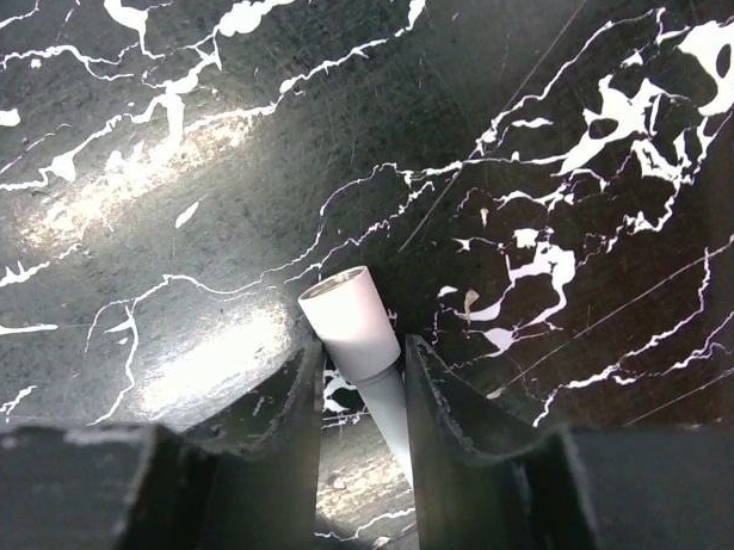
**How far is pixel 352,135 from me, looking through this camera?**
About 14.4 centimeters.

**how far is it pixel 382,385 to pixel 624,365**
About 8.5 centimeters.

**Roughly how far is pixel 731,173 from pixel 352,135 in the actual scene?**
About 12.3 centimeters.

**Estimate depth: pixel 731,173.**
About 14.9 centimeters.

**Measure the straight-line distance from pixel 104,105 to pixel 50,260.**
About 5.1 centimeters.

**What depth would a depth sensor at the camera report for pixel 624,365?**
About 15.7 centimeters.

